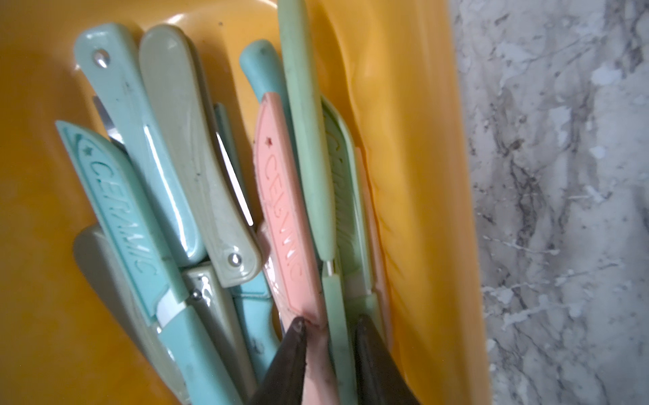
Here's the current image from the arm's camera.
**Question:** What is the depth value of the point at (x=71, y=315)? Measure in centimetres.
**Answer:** About 10.2 cm

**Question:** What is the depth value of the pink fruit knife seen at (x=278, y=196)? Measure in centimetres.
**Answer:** About 8.7 cm

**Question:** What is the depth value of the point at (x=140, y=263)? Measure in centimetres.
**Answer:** About 9.8 cm

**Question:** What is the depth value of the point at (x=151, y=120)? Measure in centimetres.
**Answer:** About 9.3 cm

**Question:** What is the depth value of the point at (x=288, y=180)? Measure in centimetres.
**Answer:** About 8.3 cm

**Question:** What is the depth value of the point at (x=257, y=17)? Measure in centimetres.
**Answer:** About 9.8 cm

